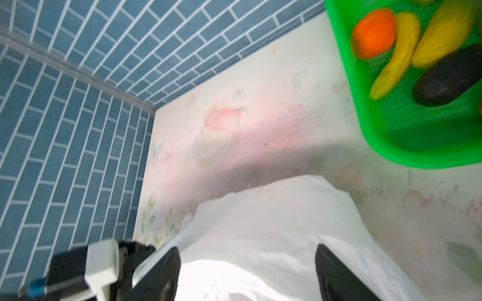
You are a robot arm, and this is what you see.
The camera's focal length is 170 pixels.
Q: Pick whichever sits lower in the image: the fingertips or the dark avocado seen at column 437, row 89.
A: the fingertips
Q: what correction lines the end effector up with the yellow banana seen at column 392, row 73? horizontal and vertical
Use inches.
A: 10.0 inches to the right / 3.0 inches up
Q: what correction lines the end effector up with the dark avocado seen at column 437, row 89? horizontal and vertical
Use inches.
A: 10.7 inches to the right / 2.4 inches up
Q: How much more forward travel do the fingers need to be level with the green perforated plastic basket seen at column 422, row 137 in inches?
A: ~7.5 inches
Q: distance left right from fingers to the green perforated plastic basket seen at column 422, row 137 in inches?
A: 11.3 inches to the right
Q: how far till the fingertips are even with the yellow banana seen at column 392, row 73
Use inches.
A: ~9.9 inches
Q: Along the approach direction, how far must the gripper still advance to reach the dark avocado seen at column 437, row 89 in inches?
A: ~7.3 inches
